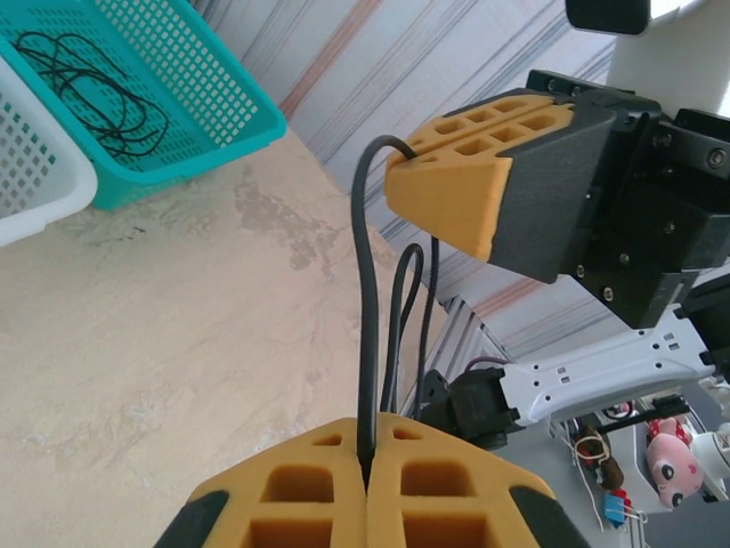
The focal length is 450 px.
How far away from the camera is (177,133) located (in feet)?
1.887

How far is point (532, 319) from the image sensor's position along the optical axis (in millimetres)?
811

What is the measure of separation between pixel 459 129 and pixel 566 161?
43mm

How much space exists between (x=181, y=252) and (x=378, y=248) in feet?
1.140

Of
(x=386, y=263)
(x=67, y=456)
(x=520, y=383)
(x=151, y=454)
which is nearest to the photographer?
(x=67, y=456)

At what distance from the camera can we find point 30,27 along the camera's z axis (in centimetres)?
50.7

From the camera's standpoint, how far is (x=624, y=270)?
0.153m

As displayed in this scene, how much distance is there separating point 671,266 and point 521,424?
39.0 cm

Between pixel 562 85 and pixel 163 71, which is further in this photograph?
pixel 163 71

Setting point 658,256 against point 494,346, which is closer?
point 658,256

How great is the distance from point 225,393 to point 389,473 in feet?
1.365

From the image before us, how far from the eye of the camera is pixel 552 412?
1.559ft

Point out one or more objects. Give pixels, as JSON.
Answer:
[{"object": "black cable", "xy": [366, 320]}]

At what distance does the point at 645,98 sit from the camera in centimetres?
15.1

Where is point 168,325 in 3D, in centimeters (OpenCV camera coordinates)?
(-19.2, 5.5, 44.3)

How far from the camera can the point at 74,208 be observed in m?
0.329

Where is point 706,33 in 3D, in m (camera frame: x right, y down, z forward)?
(0.109, -0.075, 0.139)

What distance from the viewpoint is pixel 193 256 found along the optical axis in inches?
19.83
